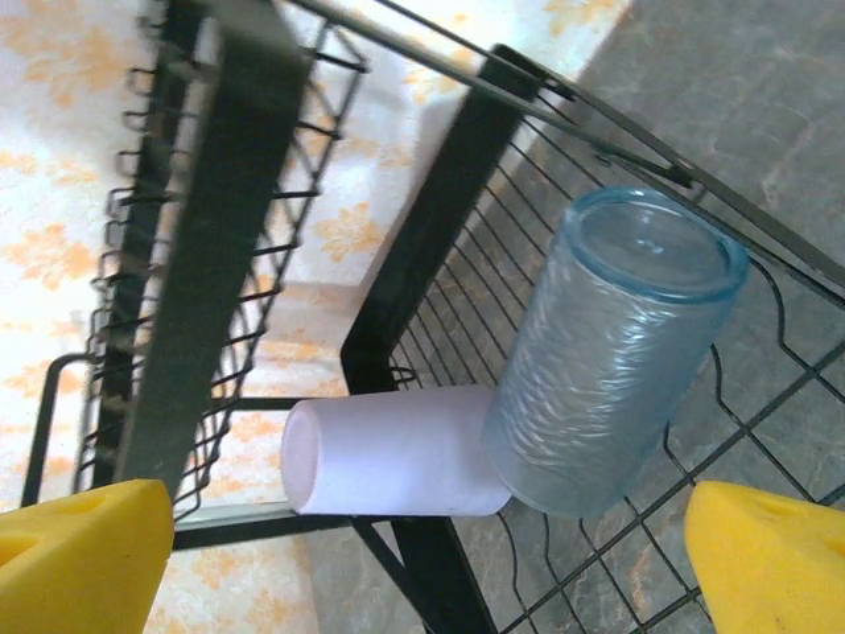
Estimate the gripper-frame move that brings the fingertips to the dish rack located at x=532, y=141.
2.9 inches right, 0.8 inches up, 12.4 inches forward

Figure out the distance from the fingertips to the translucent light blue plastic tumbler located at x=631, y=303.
about 4.4 inches

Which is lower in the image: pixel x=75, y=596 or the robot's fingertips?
pixel x=75, y=596

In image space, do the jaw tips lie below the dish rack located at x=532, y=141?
yes

